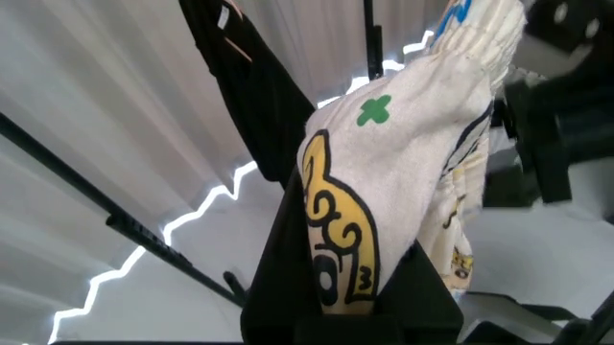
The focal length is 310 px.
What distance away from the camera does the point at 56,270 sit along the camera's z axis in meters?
1.204

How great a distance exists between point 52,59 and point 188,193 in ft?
2.390

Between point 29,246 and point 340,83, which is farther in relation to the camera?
point 340,83

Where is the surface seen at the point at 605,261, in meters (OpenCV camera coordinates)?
(0.979, 0.280, 1.004)

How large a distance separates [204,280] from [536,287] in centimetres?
104.1

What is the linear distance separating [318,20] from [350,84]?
464 mm

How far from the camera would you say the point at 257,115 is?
0.648 m

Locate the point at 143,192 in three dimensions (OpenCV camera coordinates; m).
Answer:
(-0.671, 0.071, 1.289)

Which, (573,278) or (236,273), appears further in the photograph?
(236,273)

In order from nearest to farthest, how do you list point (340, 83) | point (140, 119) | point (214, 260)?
point (140, 119) < point (214, 260) < point (340, 83)

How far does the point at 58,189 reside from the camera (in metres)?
1.034

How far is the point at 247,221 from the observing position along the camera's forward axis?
1413mm

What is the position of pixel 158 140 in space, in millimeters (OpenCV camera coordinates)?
(-568, -135, 1206)

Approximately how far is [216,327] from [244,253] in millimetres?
296

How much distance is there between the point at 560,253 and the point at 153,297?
1.533 meters

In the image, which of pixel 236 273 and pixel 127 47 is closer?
pixel 127 47

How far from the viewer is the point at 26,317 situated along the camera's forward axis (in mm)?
1201

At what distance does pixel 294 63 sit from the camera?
1.423m

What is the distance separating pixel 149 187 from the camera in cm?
129.3

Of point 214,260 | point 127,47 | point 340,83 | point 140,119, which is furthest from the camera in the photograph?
point 340,83

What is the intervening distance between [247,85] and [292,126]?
4.91 inches

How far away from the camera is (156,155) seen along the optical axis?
1233 mm

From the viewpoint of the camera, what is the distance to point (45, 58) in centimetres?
84.5
